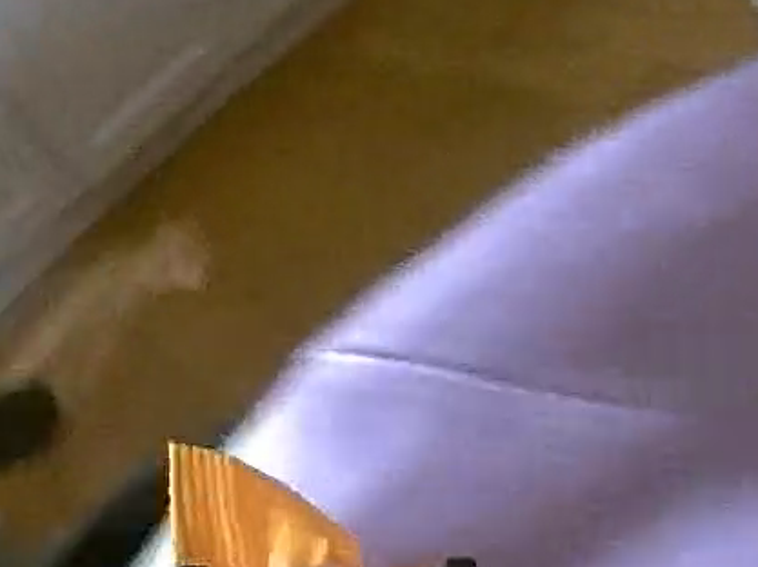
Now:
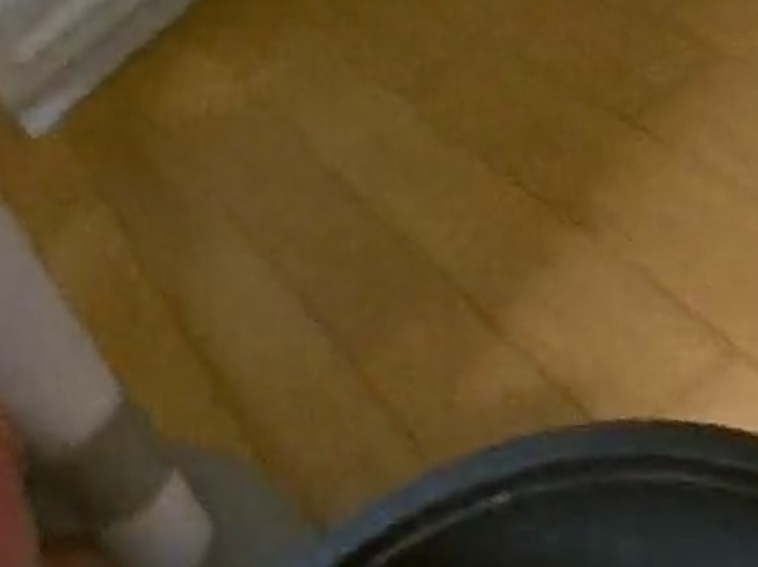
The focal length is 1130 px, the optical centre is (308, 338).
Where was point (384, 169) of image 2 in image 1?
[225, 365]
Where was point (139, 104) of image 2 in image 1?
[27, 334]
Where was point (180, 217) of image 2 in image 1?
[63, 422]
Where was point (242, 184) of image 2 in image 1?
[112, 390]
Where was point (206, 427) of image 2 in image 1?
out of view
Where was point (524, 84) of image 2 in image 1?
[335, 283]
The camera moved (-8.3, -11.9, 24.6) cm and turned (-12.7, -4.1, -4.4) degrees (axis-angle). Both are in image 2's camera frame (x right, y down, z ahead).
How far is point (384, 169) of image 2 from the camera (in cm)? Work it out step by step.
Same point in image 1: (225, 365)
Lens distortion: small
Without the rotation = (225, 365) rotated by (12.7, 4.1, 4.4) degrees = (313, 108)
Parallax in x = 313 - 384 = -71 px
Pixels from centre = 313 - 308 = 5 px
Depth = (focal length · move right - pixels from centre · move ahead) / parallax = (1130 · (-8.3) - 5 · 24.6) / (-71) = (-9379 - 123) / (-71) = -9502 / (-71) = 133.8 cm
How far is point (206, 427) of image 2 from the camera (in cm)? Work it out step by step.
Same point in image 1: out of view, so can't triangulate
Depth by eye ≈ 120.4 cm
